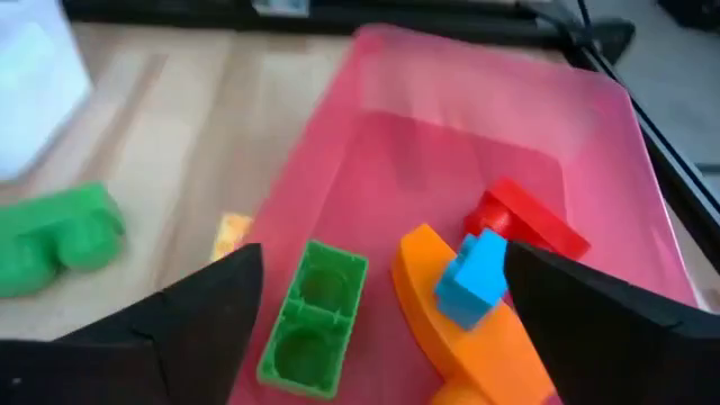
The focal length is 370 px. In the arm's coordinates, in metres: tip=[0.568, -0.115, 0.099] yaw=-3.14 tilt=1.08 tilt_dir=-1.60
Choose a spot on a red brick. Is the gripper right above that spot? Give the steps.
Red brick: pixel (523, 219)
Spot straight below the gripper: (368, 366)
Gap right in the image: about 0.087 m
Gap up in the image: about 0.071 m
Image right, in the arm's axes = (cos(yaw), sin(yaw)) = (cos(-3.14), sin(-3.14)) = (-1.000, -0.002)
Image up, in the arm's axes = (-sin(yaw), cos(yaw)) = (0.002, -1.000)
Move = gap right * image right + gap up * image up = 0.087 * (-1.000, -0.002) + 0.071 * (0.002, -1.000) = (-0.087, -0.071) m
New position = tip + move = (0.568, -0.115) + (-0.087, -0.071) = (0.481, -0.186) m
Length of the move = sqrt((-0.087)^2 + (-0.071)^2) = 0.112 m
Lined up (within 0.02 m)? 0.112 >= 0.02, so no
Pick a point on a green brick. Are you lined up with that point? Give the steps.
Green brick: pixel (313, 324)
Spot straight below the gripper: (368, 366)
Gap right in the image: about -0.026 m
Gap up in the image: about 0.005 m
Image right, in the arm's axes = (cos(yaw), sin(yaw)) = (cos(-3.14), sin(-3.14)) = (-1.000, -0.002)
Image up, in the arm's axes = (-sin(yaw), cos(yaw)) = (0.002, -1.000)
Move = gap right * image right + gap up * image up = -0.026 * (-1.000, -0.002) + 0.005 * (0.002, -1.000) = (0.026, -0.005) m
New position = tip + move = (0.568, -0.115) + (0.026, -0.005) = (0.594, -0.120) m
Length of the move = sqrt(0.026^2 + (-0.005)^2) = 0.026 m
Lined up (within 0.02 m)? 0.026 >= 0.02, so no
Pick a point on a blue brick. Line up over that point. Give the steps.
Blue brick: pixel (473, 270)
Spot straight below the gripper: (368, 366)
Gap right in the image: about 0.038 m
Gap up in the image: about 0.019 m
Image right, in the arm's axes = (cos(yaw), sin(yaw)) = (cos(-3.14), sin(-3.14)) = (-1.000, -0.002)
Image up, in the arm's axes = (-sin(yaw), cos(yaw)) = (0.002, -1.000)
Move = gap right * image right + gap up * image up = 0.038 * (-1.000, -0.002) + 0.019 * (0.002, -1.000) = (-0.038, -0.019) m
New position = tip + move = (0.568, -0.115) + (-0.038, -0.019) = (0.530, -0.134) m
Length of the move = sqrt((-0.038)^2 + (-0.019)^2) = 0.042 m
Lined up already (within 0.02 m)? 0.042 >= 0.02, so no
